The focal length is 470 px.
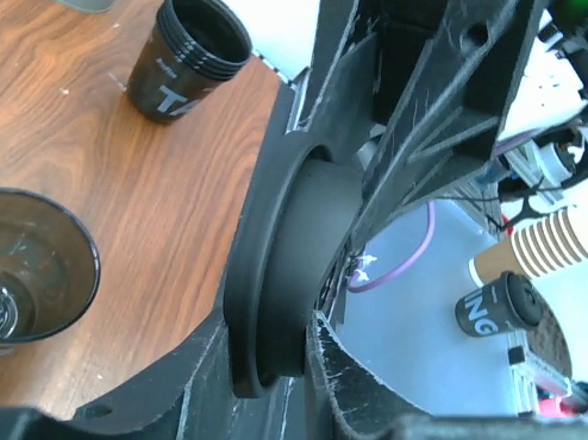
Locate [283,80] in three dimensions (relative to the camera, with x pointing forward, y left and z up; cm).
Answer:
(74.2, 1.6, 22.0)

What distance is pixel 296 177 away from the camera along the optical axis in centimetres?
13.5

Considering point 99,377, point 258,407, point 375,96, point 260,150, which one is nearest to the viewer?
point 375,96

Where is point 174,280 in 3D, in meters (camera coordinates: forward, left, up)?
(0.415, 0.108, -0.054)

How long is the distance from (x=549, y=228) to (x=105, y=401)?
77.7cm

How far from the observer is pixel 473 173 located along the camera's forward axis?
0.640 ft

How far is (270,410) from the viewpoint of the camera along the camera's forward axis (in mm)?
416

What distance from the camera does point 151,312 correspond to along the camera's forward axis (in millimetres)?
386

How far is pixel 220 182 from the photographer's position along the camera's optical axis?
513 mm

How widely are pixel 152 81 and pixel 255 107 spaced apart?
0.20m

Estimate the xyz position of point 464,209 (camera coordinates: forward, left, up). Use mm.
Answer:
(924, -341, 20)

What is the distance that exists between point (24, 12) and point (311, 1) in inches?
15.26

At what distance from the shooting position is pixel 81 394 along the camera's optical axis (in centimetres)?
31.9

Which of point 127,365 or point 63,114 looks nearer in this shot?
point 127,365

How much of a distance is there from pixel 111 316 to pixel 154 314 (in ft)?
0.12

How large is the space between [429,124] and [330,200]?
5.6cm

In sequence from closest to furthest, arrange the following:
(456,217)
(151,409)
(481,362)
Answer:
(151,409), (481,362), (456,217)

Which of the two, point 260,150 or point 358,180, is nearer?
point 358,180

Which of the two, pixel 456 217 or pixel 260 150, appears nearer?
pixel 260 150

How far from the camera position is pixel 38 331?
29.9 cm

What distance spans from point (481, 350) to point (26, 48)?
71.2cm

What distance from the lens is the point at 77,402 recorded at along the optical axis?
1.037 ft

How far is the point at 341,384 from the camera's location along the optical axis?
8.5 centimetres
